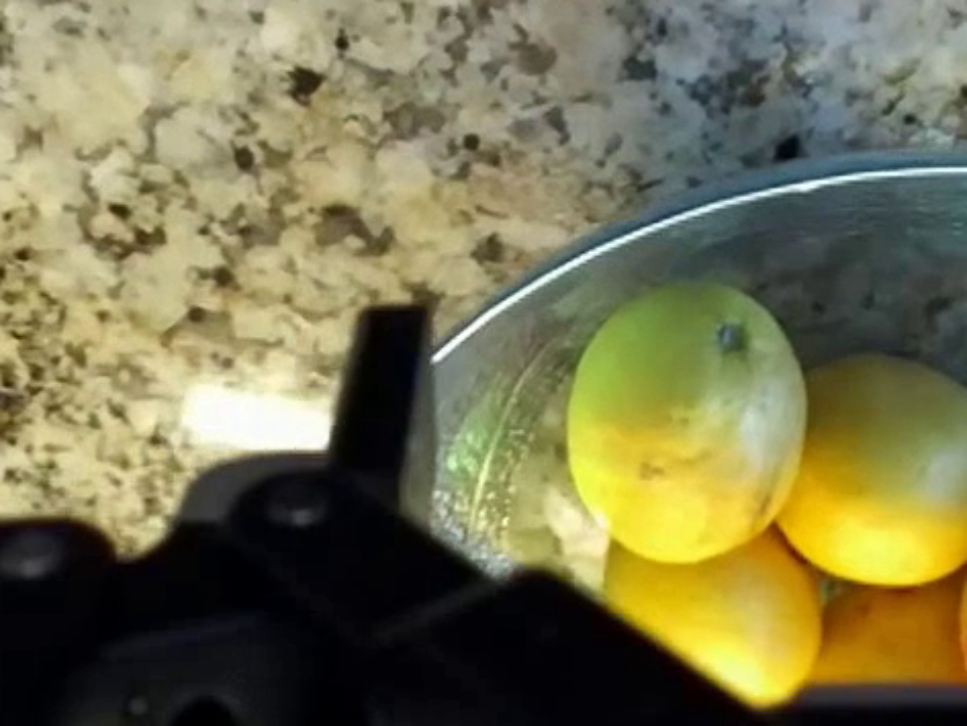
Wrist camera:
The topmost lemon @ (689, 377): how wide? Answer: 5.5 cm
What is the distance between the camera and the topmost lemon @ (689, 377)? Answer: The topmost lemon @ (689, 377) sits about 33.6 cm away.
